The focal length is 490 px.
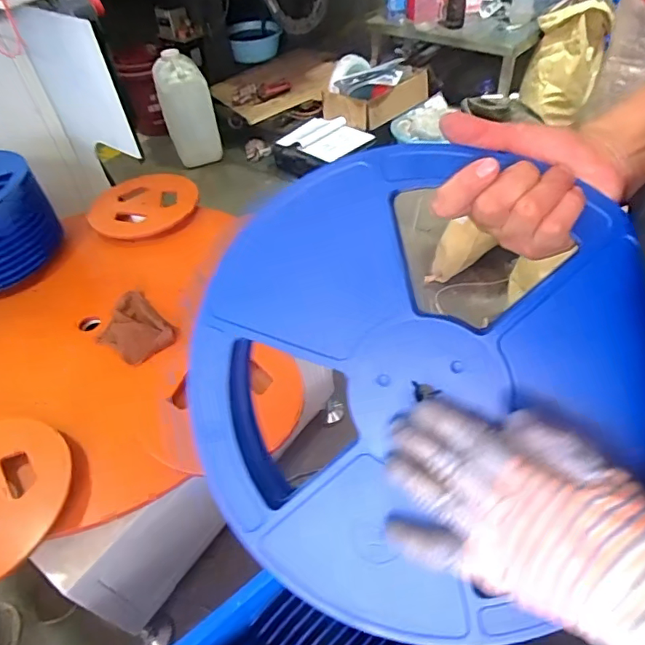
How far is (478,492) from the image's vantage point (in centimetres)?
28.5

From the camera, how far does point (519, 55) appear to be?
83.16 inches

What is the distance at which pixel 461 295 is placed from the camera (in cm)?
170.0

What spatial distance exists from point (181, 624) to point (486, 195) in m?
1.158

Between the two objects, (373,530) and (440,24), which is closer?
(373,530)

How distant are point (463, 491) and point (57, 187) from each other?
1.496 metres

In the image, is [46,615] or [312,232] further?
[46,615]

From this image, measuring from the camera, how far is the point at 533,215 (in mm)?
289

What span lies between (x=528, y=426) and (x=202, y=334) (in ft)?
0.714

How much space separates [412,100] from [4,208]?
1876 mm

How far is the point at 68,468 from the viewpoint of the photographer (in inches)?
30.94

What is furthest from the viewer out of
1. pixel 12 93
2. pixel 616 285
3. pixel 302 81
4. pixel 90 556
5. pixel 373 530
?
pixel 302 81

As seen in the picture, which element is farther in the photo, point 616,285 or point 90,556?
point 90,556

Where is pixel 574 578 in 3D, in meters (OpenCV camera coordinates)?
(0.127, 0.129, 0.247)

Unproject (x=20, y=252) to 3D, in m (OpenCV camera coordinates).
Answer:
(-0.663, -0.153, 1.075)

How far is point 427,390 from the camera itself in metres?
0.317

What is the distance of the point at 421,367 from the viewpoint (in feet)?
1.042

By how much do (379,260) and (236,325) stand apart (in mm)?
108

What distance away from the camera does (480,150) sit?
1.050 feet

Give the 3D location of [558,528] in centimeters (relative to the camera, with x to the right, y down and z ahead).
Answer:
(12.2, 10.7, 25.4)

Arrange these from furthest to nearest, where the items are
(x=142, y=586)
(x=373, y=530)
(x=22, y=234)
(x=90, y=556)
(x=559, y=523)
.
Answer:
(x=22, y=234)
(x=142, y=586)
(x=90, y=556)
(x=373, y=530)
(x=559, y=523)

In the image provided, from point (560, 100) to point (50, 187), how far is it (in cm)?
205.7

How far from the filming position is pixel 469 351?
31.0 centimetres
